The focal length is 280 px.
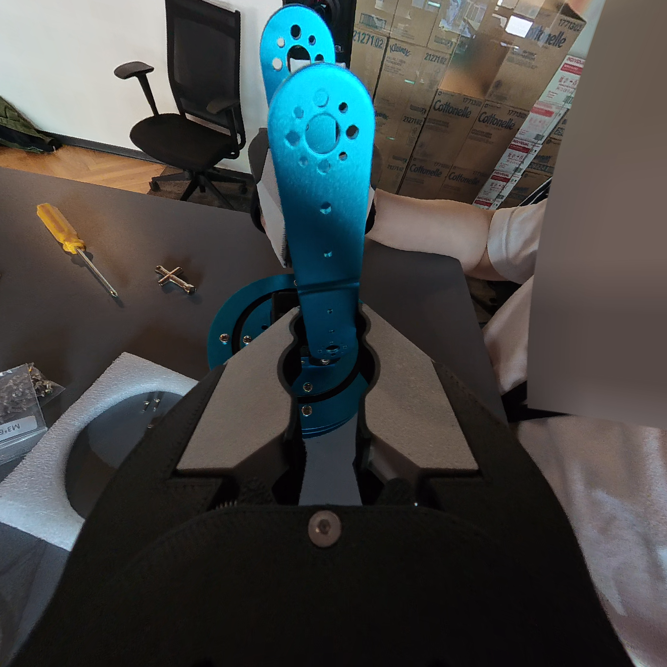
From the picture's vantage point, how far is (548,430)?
0.819ft

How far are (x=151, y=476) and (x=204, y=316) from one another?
0.761 feet

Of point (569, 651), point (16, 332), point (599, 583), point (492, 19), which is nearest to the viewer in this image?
point (569, 651)

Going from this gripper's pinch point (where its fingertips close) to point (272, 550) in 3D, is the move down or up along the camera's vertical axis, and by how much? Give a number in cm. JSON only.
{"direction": "down", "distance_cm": 5.1}

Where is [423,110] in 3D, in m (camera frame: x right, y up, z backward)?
(0.639, 1.588, -1.991)

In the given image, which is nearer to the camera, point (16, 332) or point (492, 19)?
point (16, 332)

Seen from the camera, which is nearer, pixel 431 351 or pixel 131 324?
pixel 131 324

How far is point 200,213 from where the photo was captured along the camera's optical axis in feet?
1.140

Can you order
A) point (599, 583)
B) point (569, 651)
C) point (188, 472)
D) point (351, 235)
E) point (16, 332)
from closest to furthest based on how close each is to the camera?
point (569, 651)
point (188, 472)
point (351, 235)
point (599, 583)
point (16, 332)

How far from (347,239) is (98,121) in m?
2.973

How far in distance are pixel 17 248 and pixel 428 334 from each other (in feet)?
1.393

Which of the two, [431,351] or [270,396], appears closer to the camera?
[270,396]

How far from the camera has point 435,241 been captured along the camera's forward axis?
381 mm

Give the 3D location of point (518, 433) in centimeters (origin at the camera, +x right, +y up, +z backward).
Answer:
(18.0, -9.7, -27.3)

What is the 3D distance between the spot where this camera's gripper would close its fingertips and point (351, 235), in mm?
63

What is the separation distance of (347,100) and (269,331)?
0.076 meters

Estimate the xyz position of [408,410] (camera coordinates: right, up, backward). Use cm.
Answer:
(2.1, -2.1, -7.8)

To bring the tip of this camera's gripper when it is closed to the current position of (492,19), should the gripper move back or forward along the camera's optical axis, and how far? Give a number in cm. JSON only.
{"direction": "forward", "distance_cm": 147.7}

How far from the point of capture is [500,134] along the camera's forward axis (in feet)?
6.945

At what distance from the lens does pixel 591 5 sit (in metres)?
1.589

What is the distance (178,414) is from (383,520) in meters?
0.059

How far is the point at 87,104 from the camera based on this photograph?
1.937m

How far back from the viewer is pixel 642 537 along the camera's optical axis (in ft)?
0.590

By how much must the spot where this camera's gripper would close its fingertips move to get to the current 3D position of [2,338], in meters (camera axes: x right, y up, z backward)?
(-0.266, -0.019, -0.073)

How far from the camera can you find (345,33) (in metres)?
0.179

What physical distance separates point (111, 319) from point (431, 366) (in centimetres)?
28.3

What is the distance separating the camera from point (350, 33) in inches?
7.10
